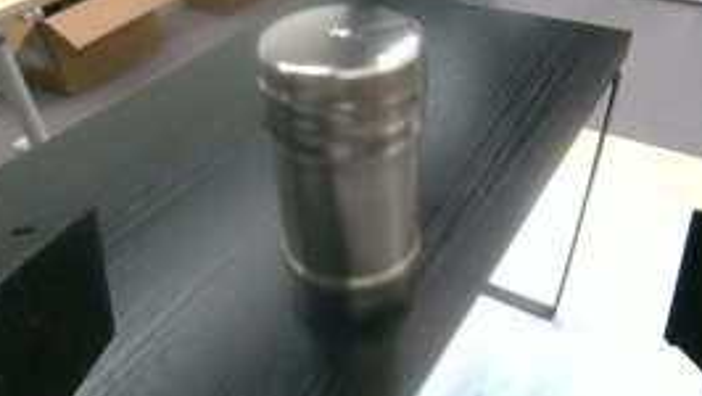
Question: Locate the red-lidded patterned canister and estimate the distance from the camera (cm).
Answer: I can't tell, because I don't see any red-lidded patterned canister.

Question: What is the length of the canister at its widest or tallest, whichever is longer (cm)?
Answer: Approximately 7.7 cm.

